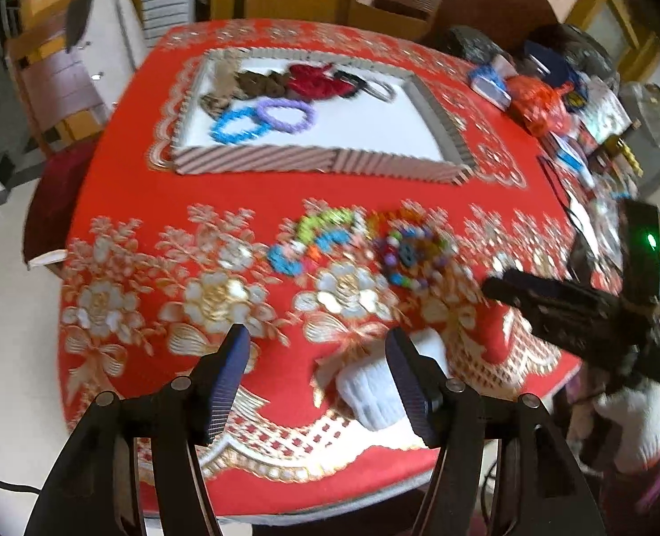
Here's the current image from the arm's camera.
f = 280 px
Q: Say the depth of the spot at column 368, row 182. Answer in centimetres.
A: 27.3
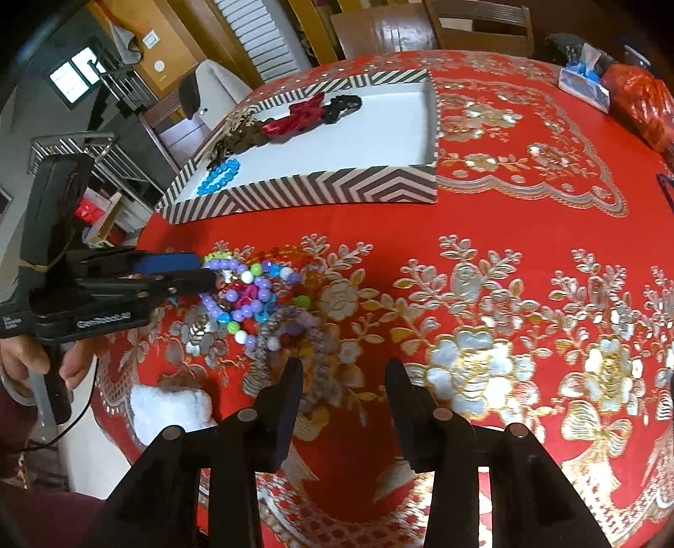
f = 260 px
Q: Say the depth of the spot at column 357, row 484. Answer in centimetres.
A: 11.7
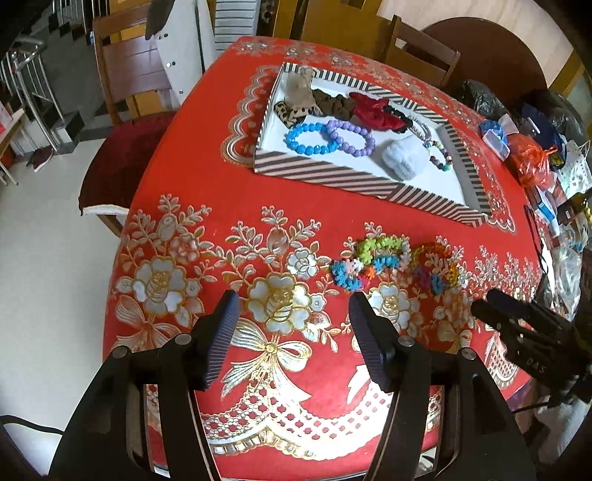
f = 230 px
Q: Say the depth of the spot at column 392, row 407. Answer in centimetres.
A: 5.1
